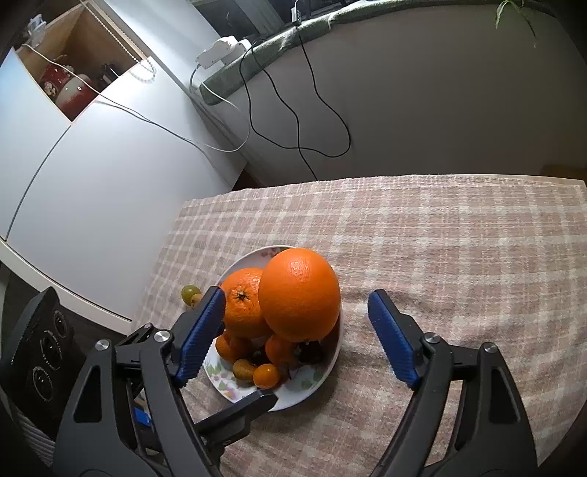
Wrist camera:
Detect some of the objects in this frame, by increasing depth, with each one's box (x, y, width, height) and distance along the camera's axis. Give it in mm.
orange fruit: [259, 248, 81, 94], 145 mm
white floral plate: [203, 245, 140, 166], 161 mm
orange fruit: [253, 364, 28, 25], 170 mm
orange fruit: [265, 334, 33, 33], 175 mm
orange fruit: [220, 268, 51, 70], 185 mm
green round fruit: [181, 285, 20, 21], 311 mm
white power adapter: [196, 36, 55, 33], 405 mm

